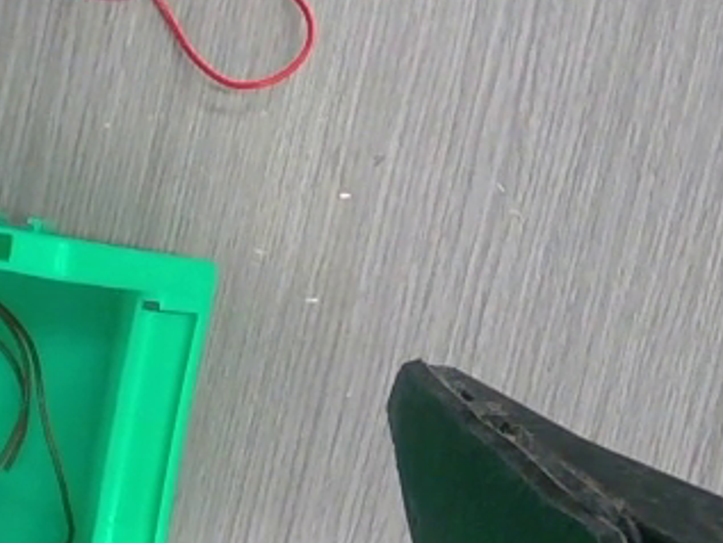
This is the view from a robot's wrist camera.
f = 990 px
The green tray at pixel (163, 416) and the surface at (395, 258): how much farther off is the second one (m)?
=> 0.048 m
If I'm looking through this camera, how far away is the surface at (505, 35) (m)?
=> 0.326 m
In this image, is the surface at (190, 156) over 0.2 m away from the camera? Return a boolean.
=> True
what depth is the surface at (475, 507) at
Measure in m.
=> 0.120 m
